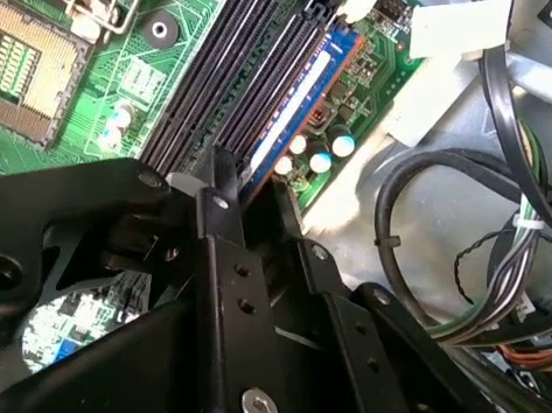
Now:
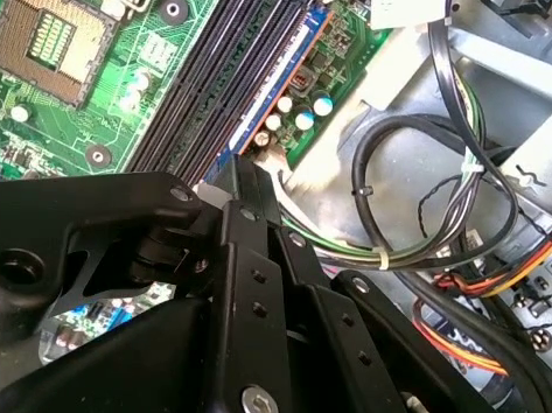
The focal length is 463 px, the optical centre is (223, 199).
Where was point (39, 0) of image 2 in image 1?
out of view
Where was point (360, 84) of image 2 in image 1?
[385, 116]
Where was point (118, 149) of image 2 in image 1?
hidden
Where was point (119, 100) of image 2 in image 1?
[97, 138]
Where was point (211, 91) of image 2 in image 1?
[208, 127]
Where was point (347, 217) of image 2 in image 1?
[367, 265]
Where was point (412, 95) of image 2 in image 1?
[447, 127]
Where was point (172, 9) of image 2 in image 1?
[158, 30]
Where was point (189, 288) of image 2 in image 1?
on the gripper
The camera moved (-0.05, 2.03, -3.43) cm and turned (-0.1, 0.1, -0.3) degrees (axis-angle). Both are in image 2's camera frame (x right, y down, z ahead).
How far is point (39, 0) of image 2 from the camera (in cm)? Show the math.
In image 1: out of view, so can't triangulate
Estimated depth ≈ 18.0 cm
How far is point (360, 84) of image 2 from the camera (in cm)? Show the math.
In image 1: (385, 116)
Lens distortion: small
Without the rotation = (385, 116) rotated by (0.1, -0.1, 0.3) degrees = (385, 116)
Shift in y = 116 - 84 = 32 px
Pixels from centre = 116 - 199 = -83 px
Depth = (focal length × move down - pixels from centre × move ahead) / shift = (463 × 2.03 - (-83) × (-3.43)) / 32 = (939.89 - 284.69) / 32 = 655.2 / 32 = 20.5 cm
